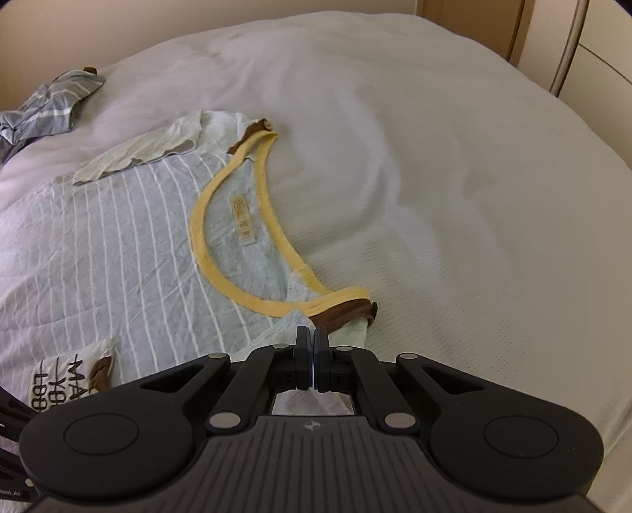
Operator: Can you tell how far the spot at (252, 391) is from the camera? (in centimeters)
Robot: 6.8
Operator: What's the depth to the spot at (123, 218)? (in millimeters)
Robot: 263
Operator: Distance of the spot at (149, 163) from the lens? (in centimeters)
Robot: 30.5
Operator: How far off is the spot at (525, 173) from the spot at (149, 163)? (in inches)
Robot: 18.7
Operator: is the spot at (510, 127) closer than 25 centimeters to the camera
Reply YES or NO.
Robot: NO
